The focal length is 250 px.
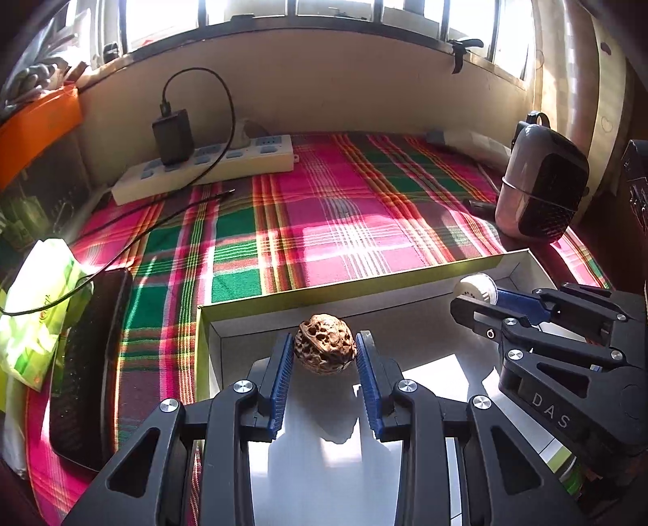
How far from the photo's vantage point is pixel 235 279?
6.75 inches

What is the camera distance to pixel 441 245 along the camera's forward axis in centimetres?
20.4

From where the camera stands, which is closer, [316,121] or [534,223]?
[534,223]

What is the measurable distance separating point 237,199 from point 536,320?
0.272m

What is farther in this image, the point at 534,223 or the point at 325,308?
the point at 534,223

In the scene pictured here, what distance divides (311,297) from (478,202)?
0.244m

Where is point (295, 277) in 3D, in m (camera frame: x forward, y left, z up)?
(0.175, 0.020, -0.002)

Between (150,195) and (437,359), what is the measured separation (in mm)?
351

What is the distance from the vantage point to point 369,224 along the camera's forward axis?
21.7 cm

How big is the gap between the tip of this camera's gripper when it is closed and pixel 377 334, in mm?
36

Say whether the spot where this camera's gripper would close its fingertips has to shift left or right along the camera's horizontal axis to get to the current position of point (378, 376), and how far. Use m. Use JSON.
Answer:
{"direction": "right", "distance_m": 0.020}

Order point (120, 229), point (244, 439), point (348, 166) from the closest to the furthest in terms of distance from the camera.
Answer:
1. point (244, 439)
2. point (120, 229)
3. point (348, 166)

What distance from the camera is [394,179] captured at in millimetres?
281

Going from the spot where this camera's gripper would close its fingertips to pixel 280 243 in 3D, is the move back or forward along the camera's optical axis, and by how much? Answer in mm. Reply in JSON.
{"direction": "forward", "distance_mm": 66}

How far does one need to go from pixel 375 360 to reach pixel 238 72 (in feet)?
1.361

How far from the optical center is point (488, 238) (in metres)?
0.218

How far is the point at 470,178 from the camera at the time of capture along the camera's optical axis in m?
0.312

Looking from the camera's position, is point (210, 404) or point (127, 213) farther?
point (127, 213)

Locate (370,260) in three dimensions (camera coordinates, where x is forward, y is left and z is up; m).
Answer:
(0.188, -0.036, 0.011)

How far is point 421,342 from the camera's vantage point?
0.469ft

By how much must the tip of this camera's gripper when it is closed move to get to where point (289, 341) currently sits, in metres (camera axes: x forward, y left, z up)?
(-0.021, 0.015, 0.005)

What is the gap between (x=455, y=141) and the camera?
0.346m

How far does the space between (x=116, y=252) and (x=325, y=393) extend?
0.237 m

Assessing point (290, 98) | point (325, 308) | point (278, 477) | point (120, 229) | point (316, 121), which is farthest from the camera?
point (316, 121)

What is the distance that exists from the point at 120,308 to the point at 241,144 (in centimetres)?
23.9

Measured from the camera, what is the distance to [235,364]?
131mm

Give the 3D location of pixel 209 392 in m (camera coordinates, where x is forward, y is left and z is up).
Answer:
(0.103, 0.055, -0.057)
